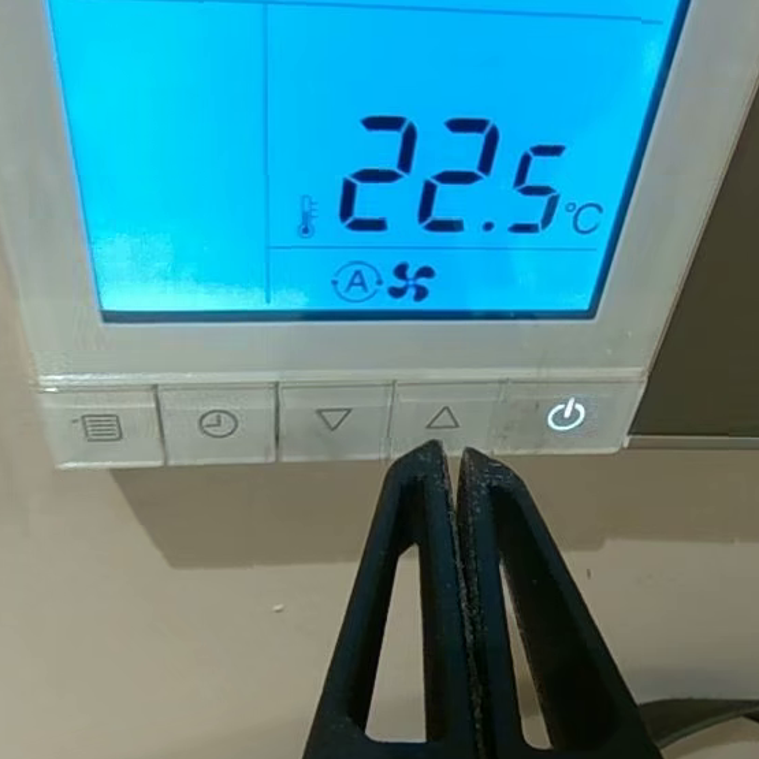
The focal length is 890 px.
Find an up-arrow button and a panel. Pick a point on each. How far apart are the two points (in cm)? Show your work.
Up-arrow button: pixel (442, 415), depth: about 13.2 cm
Panel: pixel (11, 207), depth: about 10.1 cm
Difference in the image plane: about 5.5 cm
Depth difference = 13.2 - 10.1 = 3.1 cm
Total distance = sqrt(difference in the image plane^2 + depth difference^2) = sqrt(5.5^2 + 3.1^2) = 6.3 cm
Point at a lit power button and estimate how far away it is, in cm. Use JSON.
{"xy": [568, 417], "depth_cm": 13.4}
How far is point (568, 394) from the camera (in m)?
0.131
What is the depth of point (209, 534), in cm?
16.9
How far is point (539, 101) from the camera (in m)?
0.100
